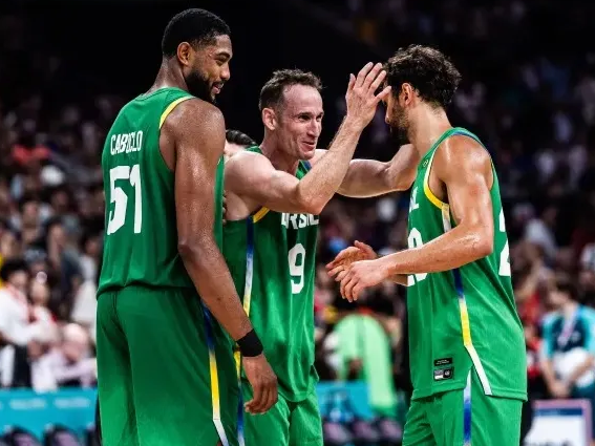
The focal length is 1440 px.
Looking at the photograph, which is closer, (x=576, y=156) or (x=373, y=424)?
(x=373, y=424)

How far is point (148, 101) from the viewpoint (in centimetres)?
595

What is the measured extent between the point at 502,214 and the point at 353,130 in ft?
2.71

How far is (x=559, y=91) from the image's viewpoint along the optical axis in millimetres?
24765

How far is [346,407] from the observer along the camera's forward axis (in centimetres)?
1423

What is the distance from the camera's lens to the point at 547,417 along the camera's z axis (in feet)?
40.3

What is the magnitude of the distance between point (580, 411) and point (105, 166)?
287 inches

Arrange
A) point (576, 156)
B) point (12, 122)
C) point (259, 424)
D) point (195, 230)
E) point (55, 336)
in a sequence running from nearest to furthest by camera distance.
point (195, 230) < point (259, 424) < point (55, 336) < point (12, 122) < point (576, 156)

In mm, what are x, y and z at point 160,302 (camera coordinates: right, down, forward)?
(-553, 321, 5811)

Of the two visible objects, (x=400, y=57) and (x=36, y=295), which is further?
(x=36, y=295)

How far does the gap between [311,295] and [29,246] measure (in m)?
9.47

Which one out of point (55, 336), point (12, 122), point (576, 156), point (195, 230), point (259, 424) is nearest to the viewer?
point (195, 230)

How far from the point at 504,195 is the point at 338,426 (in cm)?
973

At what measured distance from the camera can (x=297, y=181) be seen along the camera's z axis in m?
6.63

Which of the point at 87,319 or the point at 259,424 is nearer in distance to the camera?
the point at 259,424

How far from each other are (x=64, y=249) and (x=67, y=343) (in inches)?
123

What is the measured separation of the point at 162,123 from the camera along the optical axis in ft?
19.1

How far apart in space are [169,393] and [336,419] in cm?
822

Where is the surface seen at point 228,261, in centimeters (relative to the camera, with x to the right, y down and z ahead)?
(-34, 19, 707)

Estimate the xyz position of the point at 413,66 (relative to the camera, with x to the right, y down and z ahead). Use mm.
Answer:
(558, -749, 6904)

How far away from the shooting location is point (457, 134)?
666 centimetres

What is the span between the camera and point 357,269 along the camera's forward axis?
6.47m

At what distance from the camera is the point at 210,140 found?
577 cm
